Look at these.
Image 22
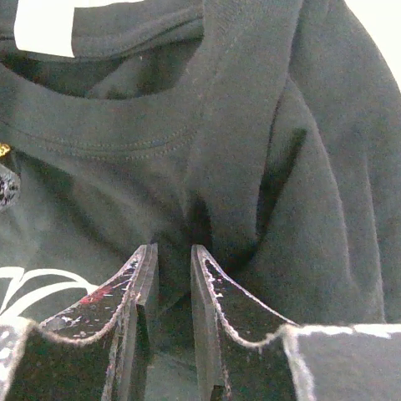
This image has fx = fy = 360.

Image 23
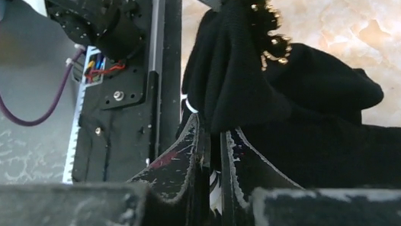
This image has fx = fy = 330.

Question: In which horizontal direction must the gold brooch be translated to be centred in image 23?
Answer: left

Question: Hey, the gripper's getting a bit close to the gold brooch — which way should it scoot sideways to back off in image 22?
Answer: right

